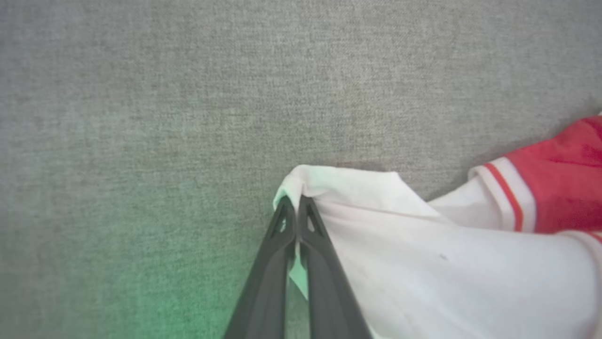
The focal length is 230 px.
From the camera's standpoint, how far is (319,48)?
0.102 m

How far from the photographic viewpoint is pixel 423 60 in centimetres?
10.8

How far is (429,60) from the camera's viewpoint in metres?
0.109

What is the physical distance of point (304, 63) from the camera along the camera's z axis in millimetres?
100

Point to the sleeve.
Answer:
(423,254)

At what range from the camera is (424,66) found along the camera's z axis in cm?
10.8
